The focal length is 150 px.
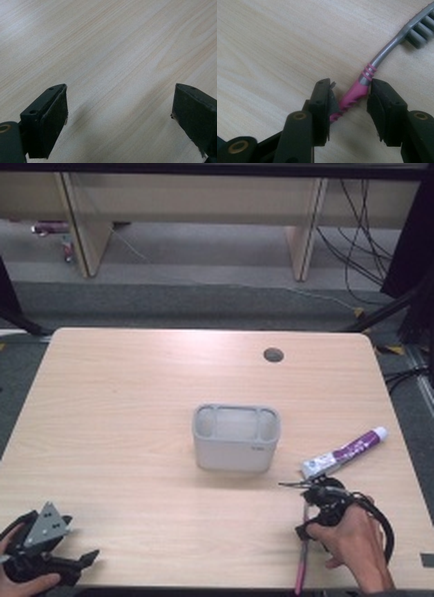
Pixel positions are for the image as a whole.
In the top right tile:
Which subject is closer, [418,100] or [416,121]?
[416,121]

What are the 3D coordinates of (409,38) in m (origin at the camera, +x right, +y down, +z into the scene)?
(0.058, -0.029, 0.100)

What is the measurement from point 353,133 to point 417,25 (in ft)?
0.296

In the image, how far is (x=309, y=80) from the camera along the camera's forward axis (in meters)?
0.119

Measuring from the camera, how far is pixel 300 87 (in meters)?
0.121

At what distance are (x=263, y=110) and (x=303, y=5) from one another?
8.9 cm

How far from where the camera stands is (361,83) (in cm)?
10.6

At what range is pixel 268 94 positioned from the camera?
0.417 feet

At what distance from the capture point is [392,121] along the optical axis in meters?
0.068

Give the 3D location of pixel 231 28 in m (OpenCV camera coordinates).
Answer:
(-0.075, -0.043, 0.128)

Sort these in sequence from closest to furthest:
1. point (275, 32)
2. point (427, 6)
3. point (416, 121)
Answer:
point (416, 121) < point (427, 6) < point (275, 32)

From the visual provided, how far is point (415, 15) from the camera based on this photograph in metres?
0.099

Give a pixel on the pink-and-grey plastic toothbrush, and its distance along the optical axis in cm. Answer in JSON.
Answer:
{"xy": [384, 54], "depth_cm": 10.4}

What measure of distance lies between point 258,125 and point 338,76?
7.9cm

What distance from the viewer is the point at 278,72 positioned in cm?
12.4

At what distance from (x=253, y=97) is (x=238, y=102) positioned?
0.047 ft

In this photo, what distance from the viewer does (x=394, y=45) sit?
103 millimetres

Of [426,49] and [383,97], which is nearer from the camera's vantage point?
[383,97]
